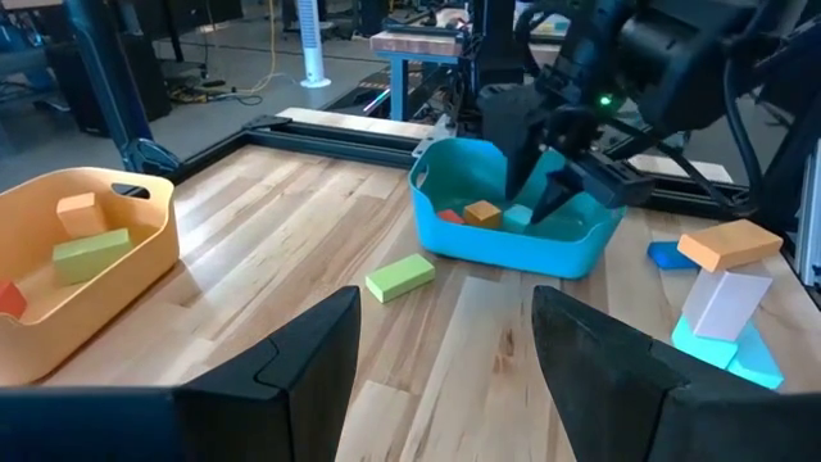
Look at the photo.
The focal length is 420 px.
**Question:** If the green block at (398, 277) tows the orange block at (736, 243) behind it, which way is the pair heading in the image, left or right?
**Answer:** left

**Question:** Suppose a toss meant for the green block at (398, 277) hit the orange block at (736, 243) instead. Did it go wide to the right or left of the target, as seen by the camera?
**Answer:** right

